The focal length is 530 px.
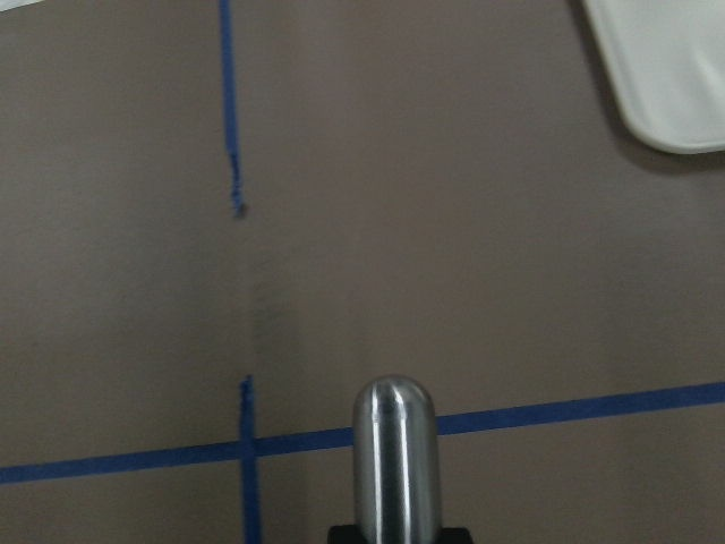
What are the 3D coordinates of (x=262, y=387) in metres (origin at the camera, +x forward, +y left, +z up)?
(0.308, 0.059, -0.065)

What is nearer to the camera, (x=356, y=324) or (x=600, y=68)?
(x=356, y=324)

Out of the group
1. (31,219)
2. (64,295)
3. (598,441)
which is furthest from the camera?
(31,219)

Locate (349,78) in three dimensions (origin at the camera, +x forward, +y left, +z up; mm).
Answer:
(370, 10, 138)

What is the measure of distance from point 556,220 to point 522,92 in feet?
0.30

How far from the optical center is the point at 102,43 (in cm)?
42.8

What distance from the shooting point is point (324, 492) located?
0.28 metres

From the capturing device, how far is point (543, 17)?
0.36 metres

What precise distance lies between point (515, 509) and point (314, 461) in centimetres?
10.7

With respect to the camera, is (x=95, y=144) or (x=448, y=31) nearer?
(x=448, y=31)

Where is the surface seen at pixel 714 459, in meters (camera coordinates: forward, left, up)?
(0.255, -0.171, -0.090)

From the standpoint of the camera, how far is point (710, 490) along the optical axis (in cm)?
25.1

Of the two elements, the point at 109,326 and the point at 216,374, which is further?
the point at 109,326

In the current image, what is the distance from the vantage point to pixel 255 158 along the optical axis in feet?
1.19

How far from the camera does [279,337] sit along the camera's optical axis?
0.32 meters

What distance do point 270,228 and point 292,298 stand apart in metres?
0.05

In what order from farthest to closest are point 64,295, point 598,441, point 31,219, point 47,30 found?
point 47,30
point 31,219
point 64,295
point 598,441

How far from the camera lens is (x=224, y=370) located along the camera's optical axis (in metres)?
0.32

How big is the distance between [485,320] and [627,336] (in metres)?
0.07

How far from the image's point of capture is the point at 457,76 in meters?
0.35

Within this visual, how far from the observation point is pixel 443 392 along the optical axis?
28.8 centimetres

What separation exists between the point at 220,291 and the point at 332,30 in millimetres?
210

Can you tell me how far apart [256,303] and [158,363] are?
0.07 m
